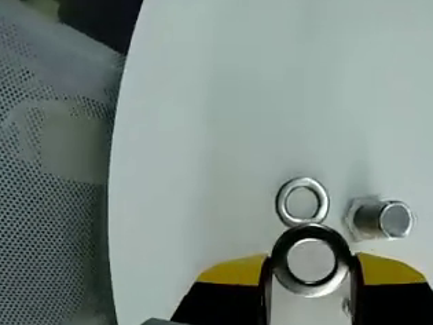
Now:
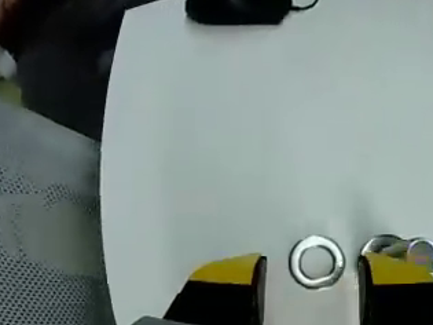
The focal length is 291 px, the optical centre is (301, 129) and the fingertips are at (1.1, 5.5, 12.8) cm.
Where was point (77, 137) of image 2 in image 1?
[104, 49]
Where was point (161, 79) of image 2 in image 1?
[196, 2]
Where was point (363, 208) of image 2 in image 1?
[362, 166]
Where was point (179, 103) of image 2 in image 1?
[210, 28]
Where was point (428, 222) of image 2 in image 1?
[417, 191]
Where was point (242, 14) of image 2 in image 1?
out of view
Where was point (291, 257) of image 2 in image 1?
[278, 196]
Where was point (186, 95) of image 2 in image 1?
[218, 21]
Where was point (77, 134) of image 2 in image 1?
[105, 47]
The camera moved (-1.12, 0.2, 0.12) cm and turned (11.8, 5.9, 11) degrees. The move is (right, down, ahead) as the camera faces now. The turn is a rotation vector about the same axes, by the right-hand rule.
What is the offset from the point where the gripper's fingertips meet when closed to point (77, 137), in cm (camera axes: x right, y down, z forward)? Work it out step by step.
In image 1: (104, 49)
Lens distortion: too large to triangulate
Estimated depth ≈ 19.8 cm
Right of the camera ≈ -19.5 cm
Down from the camera ≈ 0.6 cm
Offset = (right, down, depth) − fingertips = (-19.5, 0.6, 19.8) − (1.1, 5.5, 12.8) = (-20.6, -4.9, 7.0) cm
Between the fingers? no
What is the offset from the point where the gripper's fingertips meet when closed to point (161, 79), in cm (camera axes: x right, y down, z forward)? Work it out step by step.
In image 1: (196, 2)
Lens distortion: too large to triangulate
Estimated depth ≈ 23.9 cm
Right of the camera ≈ -12.7 cm
Down from the camera ≈ -4.6 cm
Offset = (right, down, depth) − fingertips = (-12.7, -4.6, 23.9) − (1.1, 5.5, 12.8) = (-13.8, -10.1, 11.1) cm
Between the fingers? no
